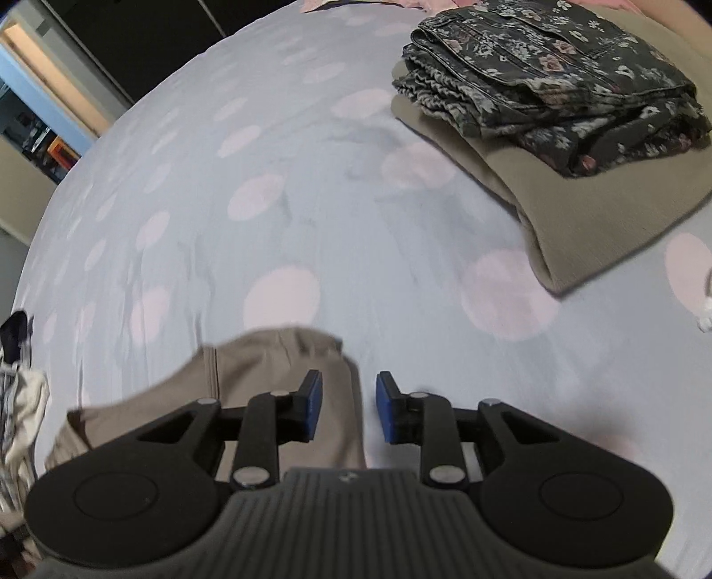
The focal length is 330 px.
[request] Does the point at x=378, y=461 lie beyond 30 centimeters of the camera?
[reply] no
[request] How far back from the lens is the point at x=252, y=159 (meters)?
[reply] roughly 0.394 meters
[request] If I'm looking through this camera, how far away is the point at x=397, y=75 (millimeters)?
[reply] roughly 302 millimeters
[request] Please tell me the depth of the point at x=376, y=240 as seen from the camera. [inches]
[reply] roughly 10.7 inches
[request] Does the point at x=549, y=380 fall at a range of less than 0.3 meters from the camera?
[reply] yes
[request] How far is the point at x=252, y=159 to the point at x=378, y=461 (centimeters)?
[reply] roughly 37.6 centimeters
